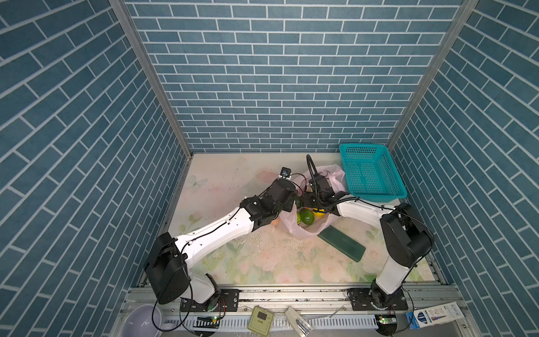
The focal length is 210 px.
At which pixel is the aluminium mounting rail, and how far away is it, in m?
(341, 293), 0.785 m
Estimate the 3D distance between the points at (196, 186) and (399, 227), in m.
0.94
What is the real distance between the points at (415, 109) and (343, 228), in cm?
68.4
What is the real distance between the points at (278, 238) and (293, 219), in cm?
19.4
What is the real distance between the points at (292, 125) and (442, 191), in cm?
74.3
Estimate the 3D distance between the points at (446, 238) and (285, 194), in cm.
72.0
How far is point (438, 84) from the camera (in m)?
0.88
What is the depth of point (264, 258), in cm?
85.4
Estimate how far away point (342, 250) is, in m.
0.86
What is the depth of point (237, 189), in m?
1.08
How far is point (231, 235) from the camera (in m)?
0.51
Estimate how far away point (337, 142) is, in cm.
122.4
